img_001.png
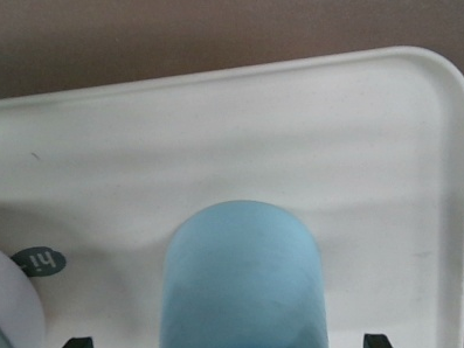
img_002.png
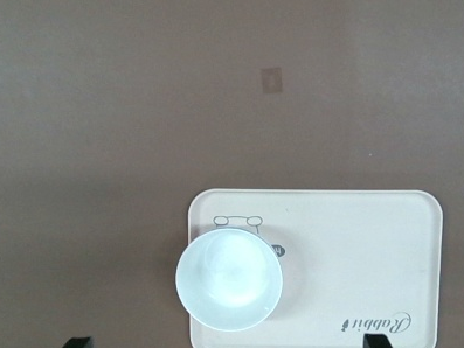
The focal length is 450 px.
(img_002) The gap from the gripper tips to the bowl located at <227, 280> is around 388 mm.
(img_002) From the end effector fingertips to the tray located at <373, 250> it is 420 mm.
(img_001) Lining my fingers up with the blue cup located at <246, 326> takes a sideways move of 6 mm right.
